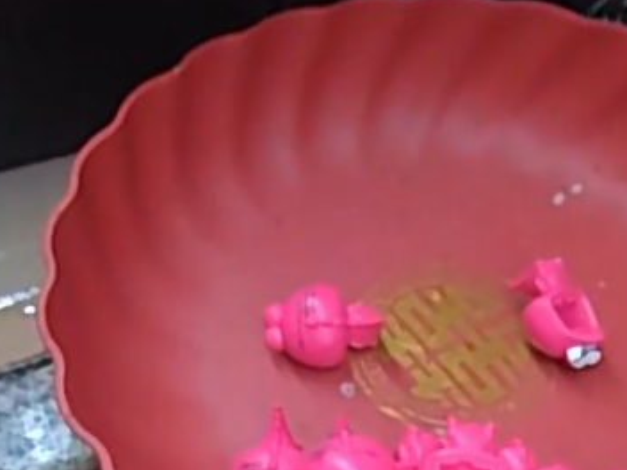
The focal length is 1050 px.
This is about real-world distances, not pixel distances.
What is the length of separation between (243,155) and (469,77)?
91mm

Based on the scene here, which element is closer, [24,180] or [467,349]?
[467,349]

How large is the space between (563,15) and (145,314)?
0.620ft

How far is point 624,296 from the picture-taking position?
0.37 metres

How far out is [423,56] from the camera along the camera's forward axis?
1.320 ft

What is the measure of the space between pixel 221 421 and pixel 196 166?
0.307 ft

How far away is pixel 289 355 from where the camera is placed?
337mm

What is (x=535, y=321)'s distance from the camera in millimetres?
336

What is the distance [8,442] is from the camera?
327mm

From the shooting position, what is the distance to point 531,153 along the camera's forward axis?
0.40 m

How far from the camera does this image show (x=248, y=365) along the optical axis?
34.8 cm

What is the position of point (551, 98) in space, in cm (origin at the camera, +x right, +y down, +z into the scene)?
(9.1, -5.2, 40.0)

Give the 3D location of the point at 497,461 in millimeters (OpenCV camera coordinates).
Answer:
(52, 64, 290)

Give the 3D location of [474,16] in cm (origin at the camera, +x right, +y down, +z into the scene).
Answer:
(6.1, -8.2, 40.1)

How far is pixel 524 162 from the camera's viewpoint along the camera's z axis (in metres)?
0.40

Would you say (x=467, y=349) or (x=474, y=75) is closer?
(x=467, y=349)

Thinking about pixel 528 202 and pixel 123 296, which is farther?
pixel 528 202

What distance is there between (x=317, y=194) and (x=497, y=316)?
0.274 feet

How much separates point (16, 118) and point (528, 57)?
0.625 ft

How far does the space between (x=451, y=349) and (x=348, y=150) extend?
0.09 metres

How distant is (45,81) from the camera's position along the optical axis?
388 mm
